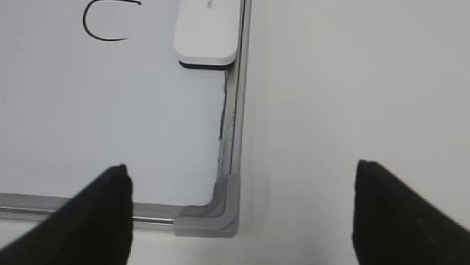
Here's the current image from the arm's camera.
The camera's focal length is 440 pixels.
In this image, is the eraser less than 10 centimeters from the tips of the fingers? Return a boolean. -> false
